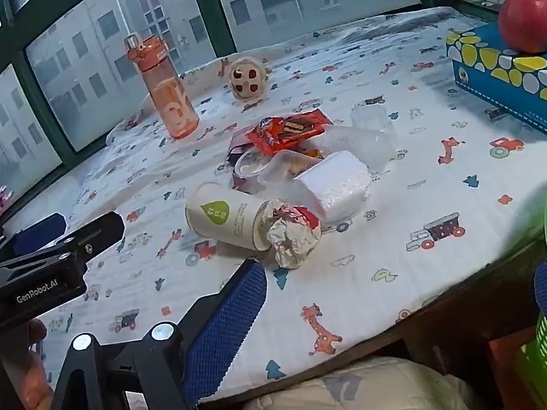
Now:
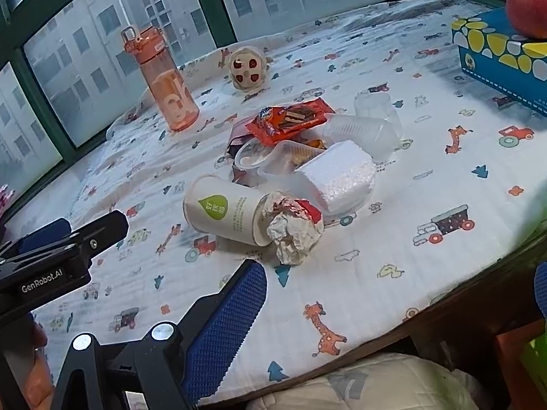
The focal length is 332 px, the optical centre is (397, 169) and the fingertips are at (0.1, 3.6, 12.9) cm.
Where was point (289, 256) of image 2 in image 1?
[287, 260]
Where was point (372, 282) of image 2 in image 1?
[367, 285]
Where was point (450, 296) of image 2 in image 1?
[442, 300]
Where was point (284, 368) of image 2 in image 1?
[281, 367]
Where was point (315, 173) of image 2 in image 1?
[313, 182]
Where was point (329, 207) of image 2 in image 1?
[326, 214]
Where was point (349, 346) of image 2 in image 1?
[344, 346]
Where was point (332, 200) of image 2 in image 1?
[329, 208]
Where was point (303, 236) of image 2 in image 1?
[301, 241]
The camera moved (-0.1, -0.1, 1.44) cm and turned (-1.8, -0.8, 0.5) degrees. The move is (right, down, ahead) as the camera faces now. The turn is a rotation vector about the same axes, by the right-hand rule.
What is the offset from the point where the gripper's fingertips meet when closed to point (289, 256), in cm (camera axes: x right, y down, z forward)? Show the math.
Match in image 1: (287, 260)
Lens distortion: small
Corrected for the turn = (287, 260) rotated by (1.8, 0.8, -0.5) degrees = (294, 249)
Shift in y = 249 − 256 = -7 px, too small to triangulate
Depth by eye ≈ 27.0 cm
Right of the camera ≈ -9.4 cm
Down from the camera ≈ 7.6 cm
Offset = (right, down, depth) − fingertips = (-9.4, 7.6, 27.0) − (0.1, 3.6, 12.9) = (-9.5, 4.0, 14.1) cm
Between the fingers? no
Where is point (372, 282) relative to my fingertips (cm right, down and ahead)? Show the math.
Match in image 1: (367, 285)
Lens distortion: small
Corrected for the turn = (367, 285) rotated by (1.8, 0.8, -0.5) degrees = (373, 274)
Shift in y = 274 − 282 = -8 px, too small to triangulate
Depth by eye ≈ 25.9 cm
Right of the camera ≈ -2.0 cm
Down from the camera ≈ 9.2 cm
Offset = (right, down, depth) − fingertips = (-2.0, 9.2, 25.9) − (0.1, 3.6, 12.9) = (-2.1, 5.6, 13.0) cm
Between the fingers? no
